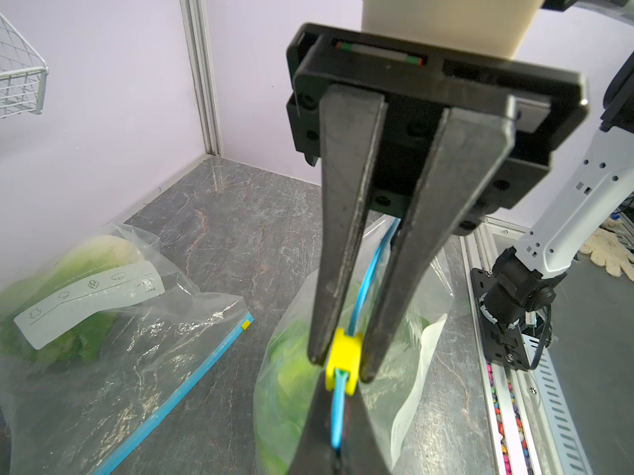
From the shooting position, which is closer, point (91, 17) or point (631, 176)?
point (631, 176)

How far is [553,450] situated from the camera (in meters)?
0.351

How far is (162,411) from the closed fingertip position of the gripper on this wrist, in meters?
0.353

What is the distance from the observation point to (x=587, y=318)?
51.1 cm

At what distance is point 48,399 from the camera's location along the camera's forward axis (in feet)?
1.135

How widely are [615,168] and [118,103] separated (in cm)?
77.9

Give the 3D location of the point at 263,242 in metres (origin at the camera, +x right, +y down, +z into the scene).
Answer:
(-0.109, 0.009, 0.568)

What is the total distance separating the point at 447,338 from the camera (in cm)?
45.1

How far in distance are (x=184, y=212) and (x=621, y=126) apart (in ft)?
2.315

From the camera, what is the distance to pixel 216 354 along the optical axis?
39.8 centimetres

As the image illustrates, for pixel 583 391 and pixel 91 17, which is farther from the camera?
pixel 91 17

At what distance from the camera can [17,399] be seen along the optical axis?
13.52 inches

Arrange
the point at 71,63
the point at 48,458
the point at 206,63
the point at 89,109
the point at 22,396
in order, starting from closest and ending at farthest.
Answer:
the point at 48,458 < the point at 22,396 < the point at 71,63 < the point at 89,109 < the point at 206,63

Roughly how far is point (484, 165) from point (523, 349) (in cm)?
52.0

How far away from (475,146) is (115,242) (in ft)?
1.542

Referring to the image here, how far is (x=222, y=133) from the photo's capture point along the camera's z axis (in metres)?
0.807

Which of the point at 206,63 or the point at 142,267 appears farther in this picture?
the point at 206,63

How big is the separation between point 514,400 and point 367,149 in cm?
49.7

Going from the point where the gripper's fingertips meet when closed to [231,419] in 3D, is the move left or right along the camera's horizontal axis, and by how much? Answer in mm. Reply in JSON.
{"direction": "left", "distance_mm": 112}

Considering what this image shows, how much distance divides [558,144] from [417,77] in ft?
0.163

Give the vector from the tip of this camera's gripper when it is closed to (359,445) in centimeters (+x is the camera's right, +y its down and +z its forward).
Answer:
(0.4, -0.4, -3.3)

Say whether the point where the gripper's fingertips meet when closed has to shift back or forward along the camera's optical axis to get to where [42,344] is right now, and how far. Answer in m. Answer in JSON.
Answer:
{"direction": "forward", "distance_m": 0.202}

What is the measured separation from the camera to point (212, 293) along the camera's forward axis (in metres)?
0.468

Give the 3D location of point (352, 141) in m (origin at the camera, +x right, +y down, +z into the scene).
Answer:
(0.011, -0.028, 0.081)

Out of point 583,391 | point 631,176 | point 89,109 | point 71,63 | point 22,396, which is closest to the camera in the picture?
point 631,176

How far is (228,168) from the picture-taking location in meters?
0.746

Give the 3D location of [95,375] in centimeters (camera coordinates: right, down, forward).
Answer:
(-28.9, 16.9, 36.9)
